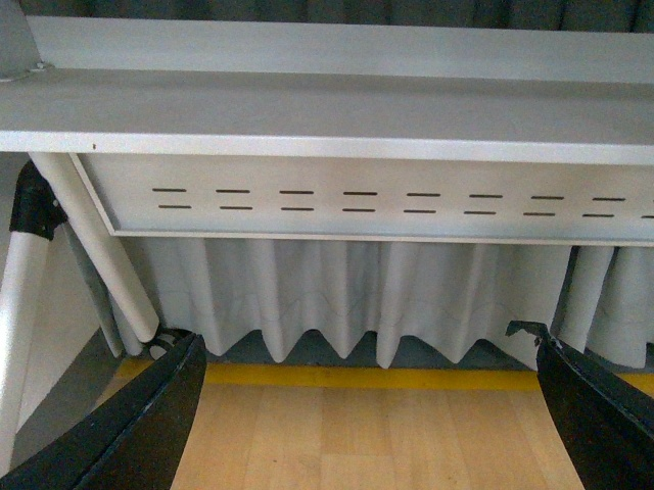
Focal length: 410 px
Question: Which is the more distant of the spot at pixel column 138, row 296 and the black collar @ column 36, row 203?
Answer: The spot at pixel column 138, row 296.

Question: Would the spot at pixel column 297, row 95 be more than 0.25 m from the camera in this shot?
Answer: Yes.

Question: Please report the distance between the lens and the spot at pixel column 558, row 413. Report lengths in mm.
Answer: About 89 mm.

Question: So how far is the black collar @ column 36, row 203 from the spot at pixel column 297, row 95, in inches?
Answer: About 14.3 in.

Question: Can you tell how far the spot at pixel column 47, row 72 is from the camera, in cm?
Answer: About 55.6 cm.

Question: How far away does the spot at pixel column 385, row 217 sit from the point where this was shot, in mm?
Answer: About 585 mm.

